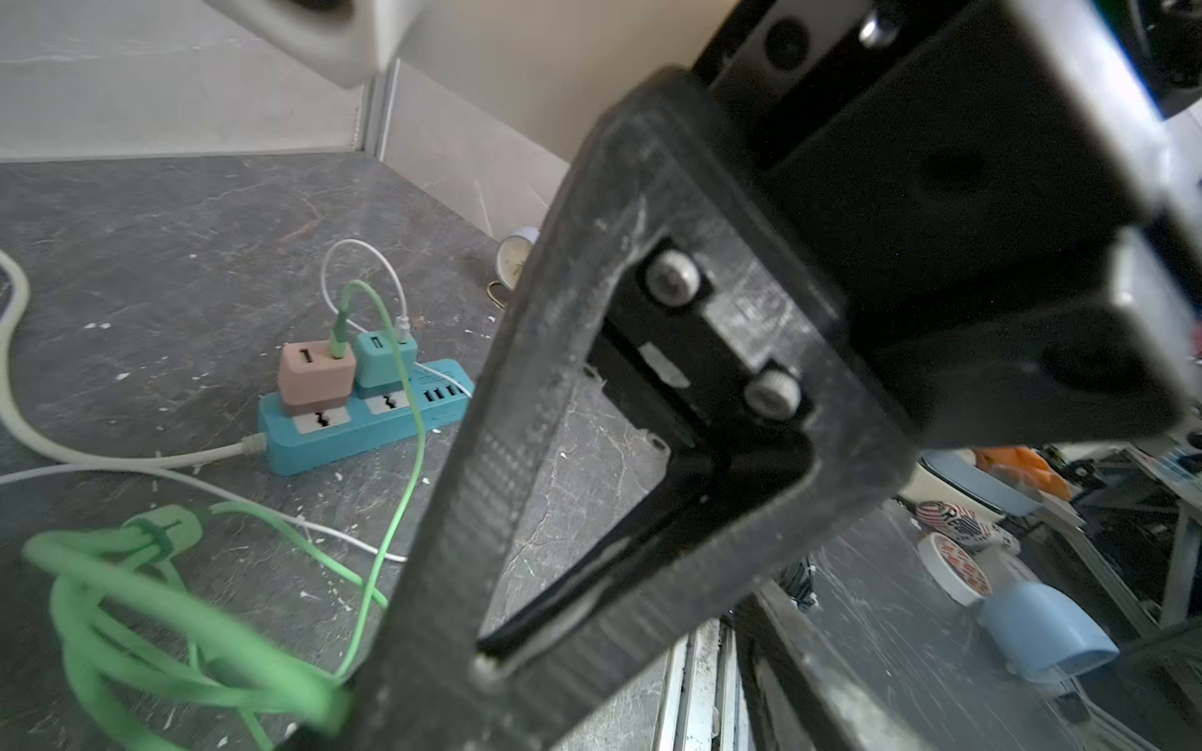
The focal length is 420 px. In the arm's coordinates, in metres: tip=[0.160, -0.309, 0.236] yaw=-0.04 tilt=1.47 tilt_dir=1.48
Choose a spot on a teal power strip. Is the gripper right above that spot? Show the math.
Teal power strip: pixel (364, 422)
Going straight down, the gripper lands at: (600, 596)
Offset right in the image ≈ -0.115 m
Offset up in the image ≈ 0.195 m
Image right, in the arm's axes = (cos(yaw), sin(yaw)) = (cos(-0.04), sin(-0.04)) = (0.999, -0.040)
Image up, in the arm's axes = (-sin(yaw), cos(yaw)) = (0.040, 0.999)
Move = offset right * image right + offset up * image up = -0.115 * (0.999, -0.040) + 0.195 * (0.040, 0.999) = (-0.107, 0.199) m
Target = tip + move = (0.160, -0.309) + (-0.107, 0.199) = (0.053, -0.110) m
Length of the move = sqrt((-0.107)^2 + 0.199^2) = 0.226 m
Lined up (within 0.02 m)? 0.226 >= 0.02, so no
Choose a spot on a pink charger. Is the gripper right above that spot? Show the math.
Pink charger: pixel (318, 376)
Going straight down, the gripper lands at: (600, 596)
Offset right in the image ≈ -0.145 m
Offset up in the image ≈ 0.184 m
Image right, in the arm's axes = (cos(yaw), sin(yaw)) = (cos(-0.04), sin(-0.04)) = (0.999, -0.040)
Image up, in the arm's axes = (-sin(yaw), cos(yaw)) = (0.040, 0.999)
Move = offset right * image right + offset up * image up = -0.145 * (0.999, -0.040) + 0.184 * (0.040, 0.999) = (-0.137, 0.190) m
Target = tip + move = (0.160, -0.309) + (-0.137, 0.190) = (0.023, -0.119) m
Length of the move = sqrt((-0.137)^2 + 0.190^2) = 0.234 m
Lined up (within 0.02 m)? 0.234 >= 0.02, so no
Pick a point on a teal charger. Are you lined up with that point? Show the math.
Teal charger: pixel (387, 357)
Going straight down, the gripper lands at: (600, 596)
Offset right in the image ≈ -0.115 m
Offset up in the image ≈ 0.223 m
Image right, in the arm's axes = (cos(yaw), sin(yaw)) = (cos(-0.04), sin(-0.04)) = (0.999, -0.040)
Image up, in the arm's axes = (-sin(yaw), cos(yaw)) = (0.040, 0.999)
Move = offset right * image right + offset up * image up = -0.115 * (0.999, -0.040) + 0.223 * (0.040, 0.999) = (-0.106, 0.227) m
Target = tip + move = (0.160, -0.309) + (-0.106, 0.227) = (0.054, -0.082) m
Length of the move = sqrt((-0.106)^2 + 0.227^2) = 0.251 m
Lined up (within 0.02 m)? 0.251 >= 0.02, so no
